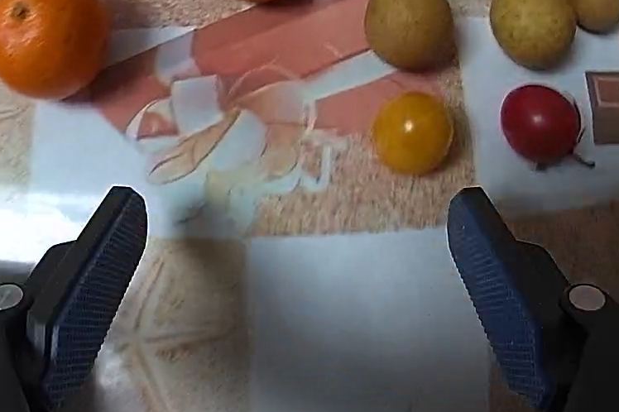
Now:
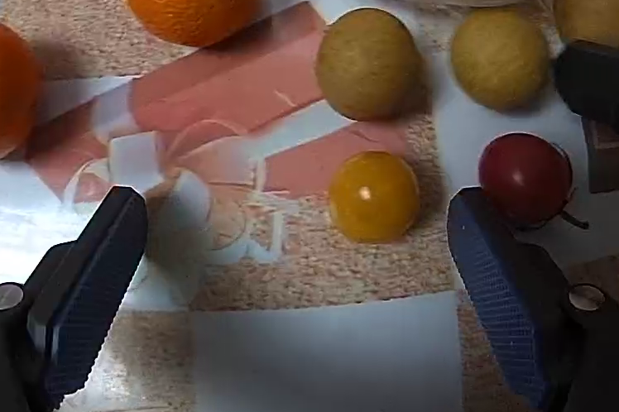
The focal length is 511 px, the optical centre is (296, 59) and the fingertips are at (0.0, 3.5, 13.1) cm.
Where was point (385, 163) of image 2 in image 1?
[424, 101]
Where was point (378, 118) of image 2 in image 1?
[415, 70]
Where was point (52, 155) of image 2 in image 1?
[116, 95]
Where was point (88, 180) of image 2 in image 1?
[151, 119]
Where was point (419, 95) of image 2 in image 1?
[449, 52]
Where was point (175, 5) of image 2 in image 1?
out of view
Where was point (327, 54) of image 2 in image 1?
[376, 7]
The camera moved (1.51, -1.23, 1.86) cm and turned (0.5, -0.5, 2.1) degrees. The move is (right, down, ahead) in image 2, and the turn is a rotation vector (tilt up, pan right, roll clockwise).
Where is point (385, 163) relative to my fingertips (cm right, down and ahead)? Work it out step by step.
Same point in image 1: (424, 101)
Lens distortion: small
Corrected for the turn = (424, 101) rotated by (-0.5, 0.5, -2.1) degrees = (430, 101)
Disparity in y = 101 - 163 = -62 px
Pixels from centre = 101 - 59 = 42 px
Depth = (focal length * move down - pixels from centre * move ahead) / disparity = (511 * (-1.23) - 42 * 1.86) / (-62) = (-628.53 - 78.12) / (-62) = -706.65 / (-62) = 11.4 cm
Right of the camera = (x - centre x) * depth / focal length = (385 - 296) * 11.4 / 511 = 2.0 cm
Down from the camera = (y - centre y) * depth / focal length = (163 - 59) * 11.4 / 511 = 2.3 cm
Offset = (right, down, depth) - fingertips = (2.0, 2.3, 11.4) - (0.0, 3.5, 13.1) = (2.0, -1.2, -1.7) cm
Between the fingers? maybe
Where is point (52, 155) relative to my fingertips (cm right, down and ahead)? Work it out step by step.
Same point in image 1: (116, 95)
Lens distortion: too large to triangulate
Depth by eye: about 12.9 cm
Right of the camera: about -6.8 cm
Down from the camera: about 2.7 cm
Offset = (right, down, depth) - fingertips = (-6.8, 2.7, 12.9) - (0.0, 3.5, 13.1) = (-6.8, -0.8, -0.2) cm
Between the fingers? no
